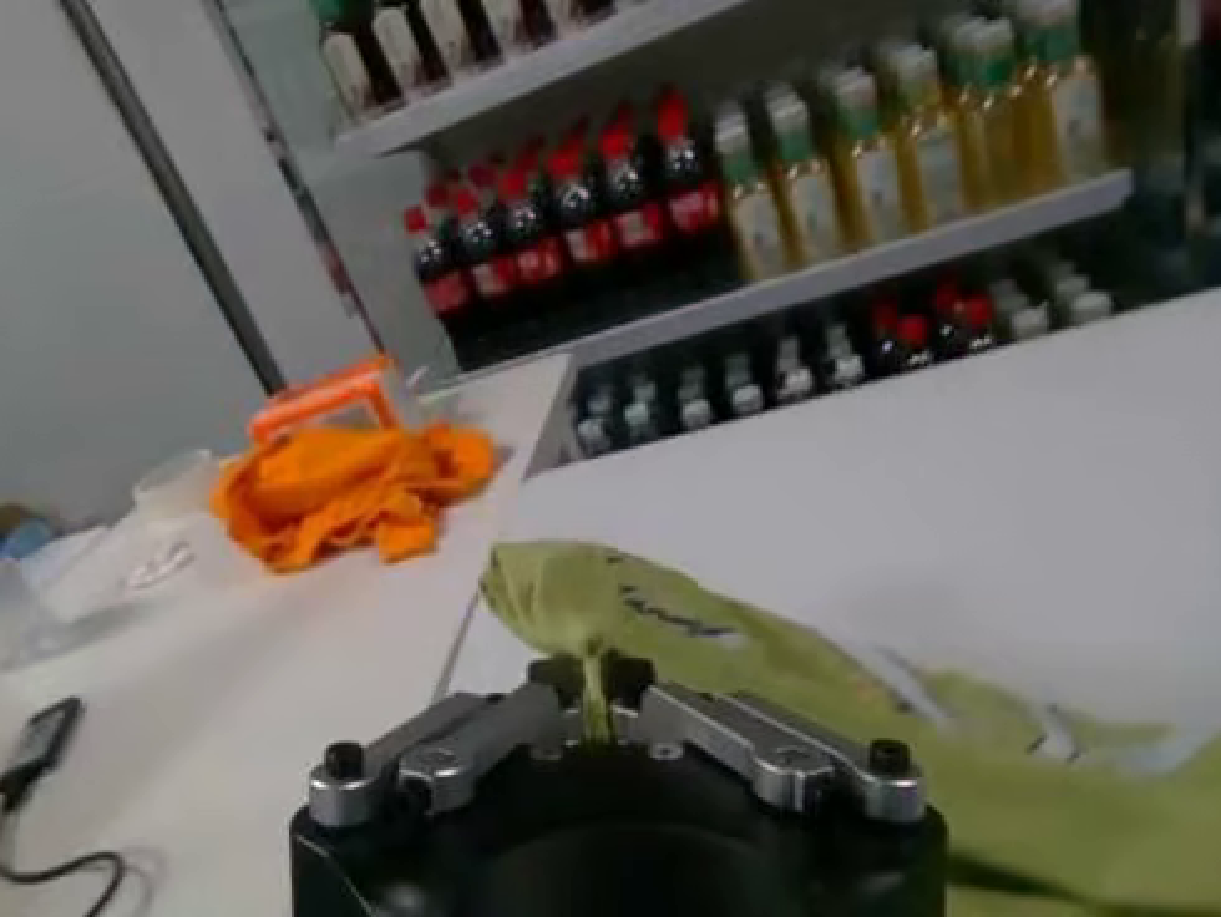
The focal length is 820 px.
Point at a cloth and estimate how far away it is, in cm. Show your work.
Pixel: (330, 489)
Endpoints: (215, 508), (488, 478)
Size in pixels = √((488 - 215)² + (508 - 478)²) = 275 px
True size ≈ 23.6 cm
Depth = focal length × true size / size in pixels = 820 × 23.6 / 275 = 70.4 cm
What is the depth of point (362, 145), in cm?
108.2
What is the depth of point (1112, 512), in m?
0.393
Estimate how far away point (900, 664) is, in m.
0.365
